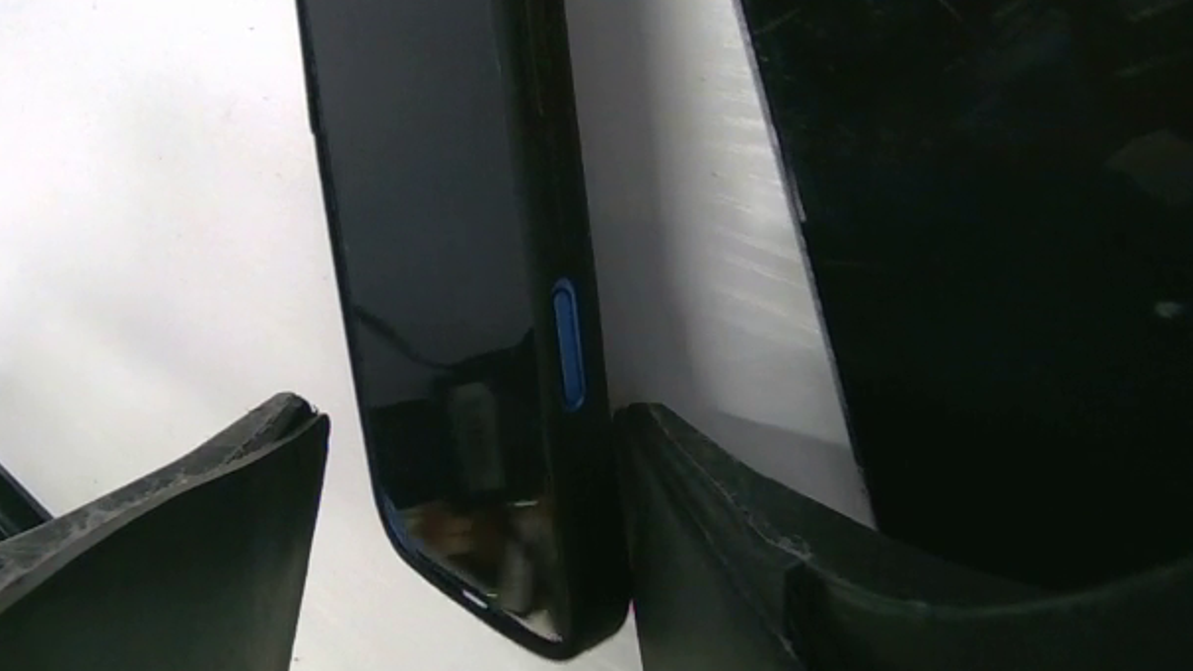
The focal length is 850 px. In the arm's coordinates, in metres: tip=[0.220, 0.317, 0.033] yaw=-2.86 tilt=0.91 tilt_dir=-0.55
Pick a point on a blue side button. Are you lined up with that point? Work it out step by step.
Blue side button: pixel (570, 344)
Going straight down, the gripper lands at: (466, 417)
Offset right in the picture ≈ 0.025 m
Offset up in the picture ≈ 0.019 m
Picture right, in the arm's axes = (cos(yaw), sin(yaw)) = (cos(-2.86), sin(-2.86)) = (-0.961, -0.278)
Picture up, in the arm's axes = (-sin(yaw), cos(yaw)) = (0.278, -0.961)
Move = offset right × picture right + offset up × picture up = 0.025 × (-0.961, -0.278) + 0.019 × (0.278, -0.961) = (-0.019, -0.025) m
Goal = tip + move = (0.220, 0.317) + (-0.019, -0.025) = (0.201, 0.292) m
Distance to move = √((-0.019)² + (-0.025)²) = 0.031 m
Lined up (within 0.02 m)? 0.031 ≥ 0.02, so no
